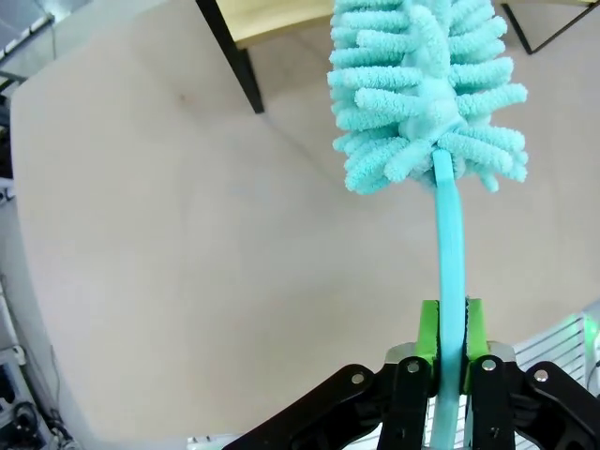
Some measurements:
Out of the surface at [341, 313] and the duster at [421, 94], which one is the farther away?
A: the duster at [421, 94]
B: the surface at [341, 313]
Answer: B
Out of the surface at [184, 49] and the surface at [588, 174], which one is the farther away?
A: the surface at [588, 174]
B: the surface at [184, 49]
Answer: A
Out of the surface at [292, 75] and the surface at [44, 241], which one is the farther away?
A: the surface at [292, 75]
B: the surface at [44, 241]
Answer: A
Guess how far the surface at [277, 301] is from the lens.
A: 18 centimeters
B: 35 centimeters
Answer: B
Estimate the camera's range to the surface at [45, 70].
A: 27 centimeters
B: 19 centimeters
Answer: A
